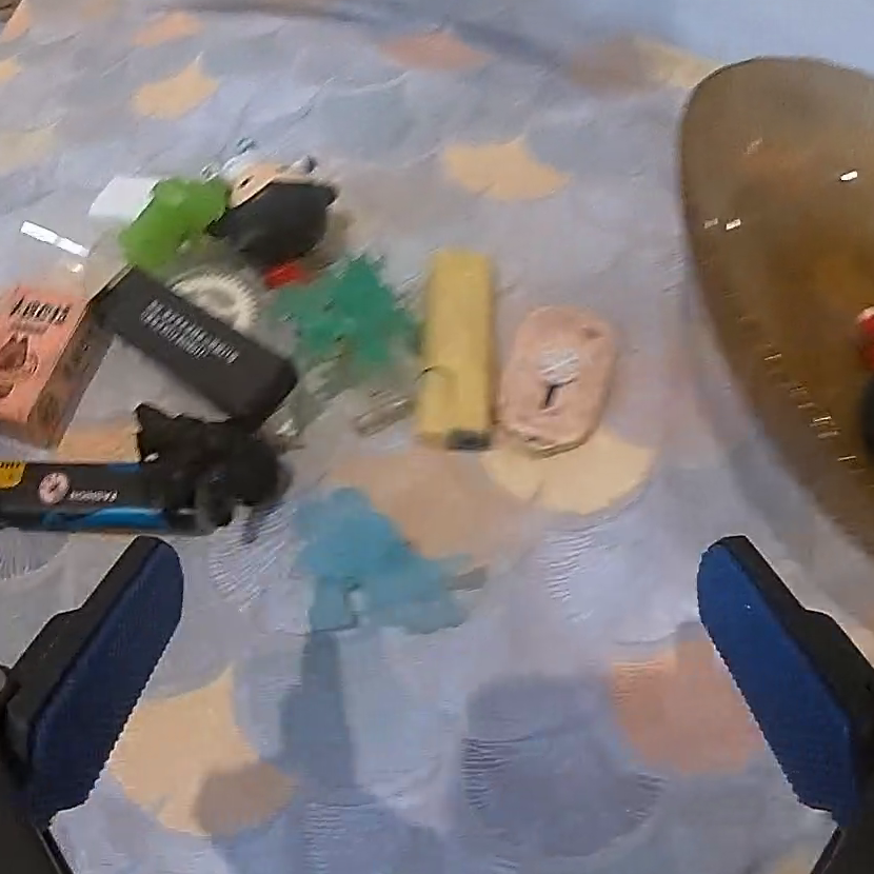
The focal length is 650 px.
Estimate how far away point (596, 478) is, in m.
0.20
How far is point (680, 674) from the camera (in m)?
0.16
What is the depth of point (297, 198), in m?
0.23
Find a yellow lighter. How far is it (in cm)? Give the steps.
Pixel: (454, 410)
Opposite edges: (423, 349), (493, 351)
Size in pixels = sqrt((493 - 423)^2 + (351 - 349)^2) = 70 px
Physical size: about 2.4 cm
Depth = focal length * physical size / size in pixels = 650 * 2.4 / 70 = 22.3 cm
